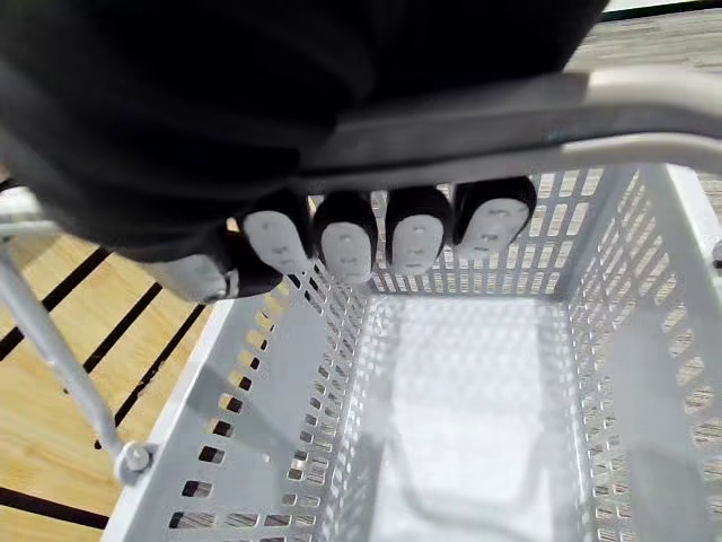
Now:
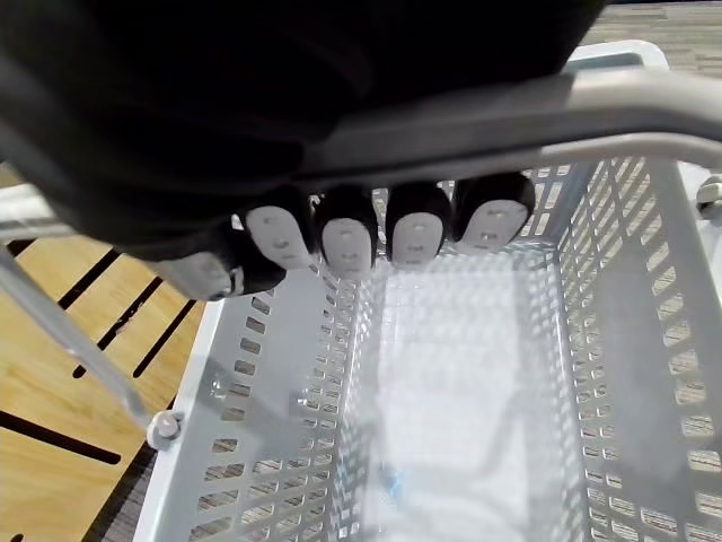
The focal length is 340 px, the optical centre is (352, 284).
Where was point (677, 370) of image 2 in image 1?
out of view
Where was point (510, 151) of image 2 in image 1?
on the gripper
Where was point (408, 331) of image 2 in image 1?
[459, 389]
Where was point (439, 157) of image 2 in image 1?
on the gripper
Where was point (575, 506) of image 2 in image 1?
out of view
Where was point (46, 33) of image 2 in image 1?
on the gripper
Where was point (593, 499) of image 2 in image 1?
out of view
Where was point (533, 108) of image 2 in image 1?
on the gripper
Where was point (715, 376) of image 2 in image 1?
out of view
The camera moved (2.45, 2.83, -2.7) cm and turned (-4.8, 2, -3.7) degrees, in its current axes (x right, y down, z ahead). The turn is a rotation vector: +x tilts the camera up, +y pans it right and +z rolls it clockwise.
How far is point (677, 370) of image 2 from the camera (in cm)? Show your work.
Match in image 1: out of view, so can't triangulate
Estimated depth ≈ 15.3 cm
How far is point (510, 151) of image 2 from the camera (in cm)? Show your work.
Match in image 1: it moves with the camera, so can't triangulate
Estimated depth ≈ 6.5 cm
